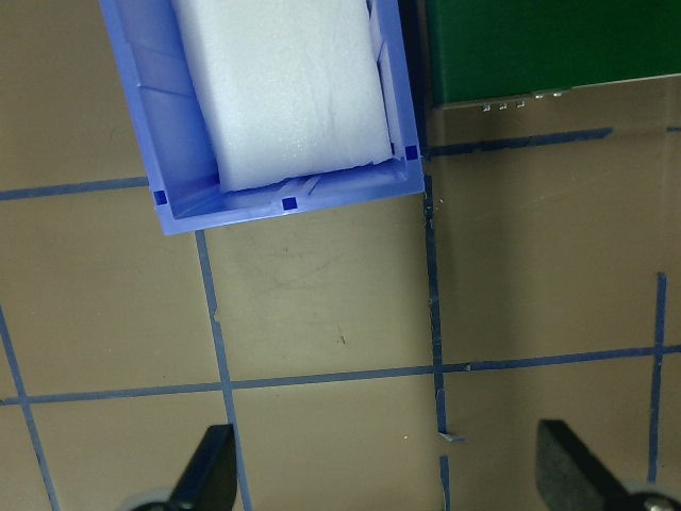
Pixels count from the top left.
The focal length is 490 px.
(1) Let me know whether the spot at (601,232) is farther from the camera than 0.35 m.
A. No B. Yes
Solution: B
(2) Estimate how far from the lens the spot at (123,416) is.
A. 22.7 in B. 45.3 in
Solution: A
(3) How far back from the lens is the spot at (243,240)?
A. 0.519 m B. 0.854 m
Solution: A
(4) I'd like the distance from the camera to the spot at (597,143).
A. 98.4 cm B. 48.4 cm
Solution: B
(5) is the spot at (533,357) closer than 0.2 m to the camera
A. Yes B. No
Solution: B
